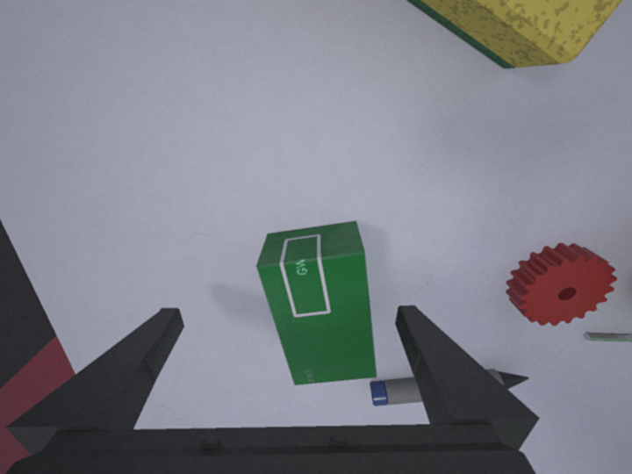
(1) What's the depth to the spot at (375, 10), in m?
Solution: 0.095
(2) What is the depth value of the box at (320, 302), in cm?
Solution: 11.8
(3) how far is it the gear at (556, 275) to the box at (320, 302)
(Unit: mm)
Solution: 112
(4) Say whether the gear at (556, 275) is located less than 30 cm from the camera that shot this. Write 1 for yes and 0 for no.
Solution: 1
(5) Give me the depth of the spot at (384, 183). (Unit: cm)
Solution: 12.4
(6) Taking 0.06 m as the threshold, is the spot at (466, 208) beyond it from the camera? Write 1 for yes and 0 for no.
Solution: 1
